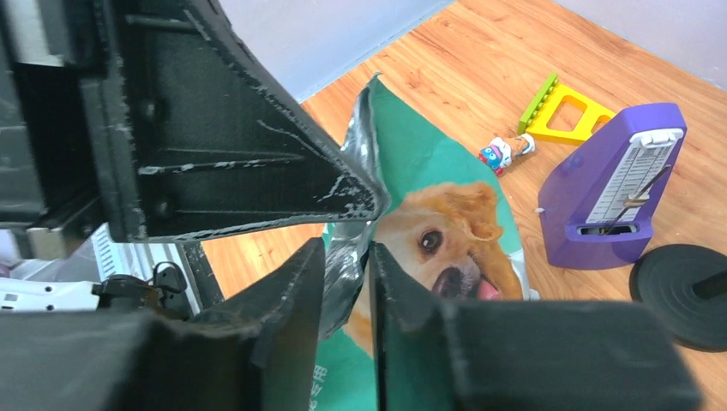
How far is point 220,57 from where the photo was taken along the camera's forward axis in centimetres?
10.0

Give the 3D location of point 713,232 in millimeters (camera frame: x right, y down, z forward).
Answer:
(396, 33, 407)

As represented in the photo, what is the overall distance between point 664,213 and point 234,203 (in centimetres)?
50.4

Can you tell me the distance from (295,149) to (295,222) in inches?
1.07

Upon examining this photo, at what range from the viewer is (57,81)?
0.274ft

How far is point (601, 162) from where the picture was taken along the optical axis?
1.034 feet

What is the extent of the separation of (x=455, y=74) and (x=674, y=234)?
369mm

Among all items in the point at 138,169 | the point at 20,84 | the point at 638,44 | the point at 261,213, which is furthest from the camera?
the point at 638,44

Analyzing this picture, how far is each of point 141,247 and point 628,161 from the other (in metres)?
0.647

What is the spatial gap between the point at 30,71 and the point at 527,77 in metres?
0.609

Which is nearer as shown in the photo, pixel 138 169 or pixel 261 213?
pixel 138 169

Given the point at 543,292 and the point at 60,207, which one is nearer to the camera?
the point at 60,207

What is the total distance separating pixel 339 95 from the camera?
0.641 metres

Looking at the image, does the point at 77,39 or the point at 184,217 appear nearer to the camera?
the point at 77,39

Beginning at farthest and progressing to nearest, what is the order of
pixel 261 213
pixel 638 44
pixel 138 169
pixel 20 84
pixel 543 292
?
pixel 638 44
pixel 543 292
pixel 261 213
pixel 138 169
pixel 20 84

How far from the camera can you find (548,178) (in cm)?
44.0

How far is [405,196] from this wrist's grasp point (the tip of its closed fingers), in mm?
40

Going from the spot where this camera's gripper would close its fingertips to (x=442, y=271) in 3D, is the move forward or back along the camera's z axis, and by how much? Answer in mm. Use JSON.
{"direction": "forward", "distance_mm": 36}

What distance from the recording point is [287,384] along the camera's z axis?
0.286ft

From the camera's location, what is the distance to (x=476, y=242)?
19.3 centimetres

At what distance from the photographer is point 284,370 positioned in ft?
0.271

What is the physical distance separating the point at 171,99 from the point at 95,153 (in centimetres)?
2.4

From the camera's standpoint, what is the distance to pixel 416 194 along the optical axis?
0.172 metres

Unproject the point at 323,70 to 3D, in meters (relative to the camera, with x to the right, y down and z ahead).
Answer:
(-0.067, -0.249, 0.687)

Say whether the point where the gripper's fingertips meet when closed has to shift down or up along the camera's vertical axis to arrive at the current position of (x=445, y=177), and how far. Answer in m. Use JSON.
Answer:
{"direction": "up", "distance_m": 0.030}

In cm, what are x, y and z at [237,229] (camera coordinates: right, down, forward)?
(-4.1, 0.9, 12.4)

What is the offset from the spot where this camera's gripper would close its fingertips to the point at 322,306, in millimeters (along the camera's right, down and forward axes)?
(-9, 24, 0)
